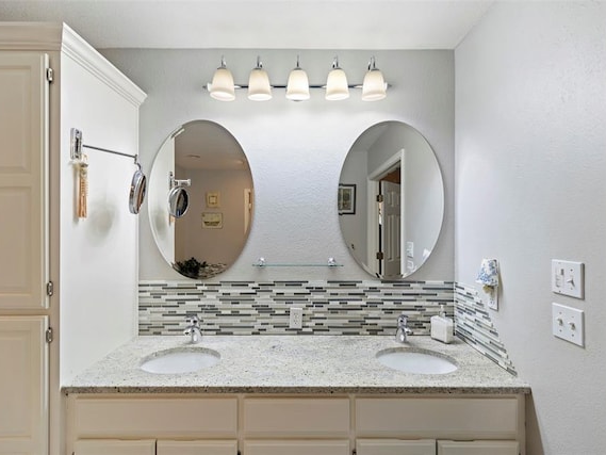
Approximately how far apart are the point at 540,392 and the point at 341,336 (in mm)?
930

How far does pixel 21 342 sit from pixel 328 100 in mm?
1728

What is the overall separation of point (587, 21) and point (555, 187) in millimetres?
484

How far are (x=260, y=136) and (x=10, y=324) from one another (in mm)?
1360

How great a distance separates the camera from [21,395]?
1.38 m

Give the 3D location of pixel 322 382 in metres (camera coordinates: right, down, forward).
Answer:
(0.07, 0.59, 1.48)

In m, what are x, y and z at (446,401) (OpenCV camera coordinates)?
(0.54, 0.65, 1.48)

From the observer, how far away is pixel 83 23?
1808 millimetres

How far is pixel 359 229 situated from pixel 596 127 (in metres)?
1.15

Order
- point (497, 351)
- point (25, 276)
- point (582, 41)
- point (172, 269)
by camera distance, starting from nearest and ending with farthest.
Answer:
point (582, 41), point (25, 276), point (497, 351), point (172, 269)

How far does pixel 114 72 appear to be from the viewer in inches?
67.2

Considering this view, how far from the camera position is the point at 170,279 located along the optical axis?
6.79 ft

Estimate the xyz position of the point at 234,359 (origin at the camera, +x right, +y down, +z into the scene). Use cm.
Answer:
(-30, 58, 171)

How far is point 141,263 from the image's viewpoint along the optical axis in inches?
81.3

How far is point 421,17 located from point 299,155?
845 mm

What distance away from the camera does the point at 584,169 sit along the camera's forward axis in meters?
1.16

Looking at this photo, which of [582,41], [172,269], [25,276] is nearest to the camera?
[582,41]

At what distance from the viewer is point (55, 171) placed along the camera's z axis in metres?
1.40

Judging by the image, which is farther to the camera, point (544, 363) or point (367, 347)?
point (367, 347)

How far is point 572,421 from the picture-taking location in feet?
4.02

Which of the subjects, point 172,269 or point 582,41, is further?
point 172,269

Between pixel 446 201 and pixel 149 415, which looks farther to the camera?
pixel 446 201

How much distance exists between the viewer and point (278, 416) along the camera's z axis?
1460mm
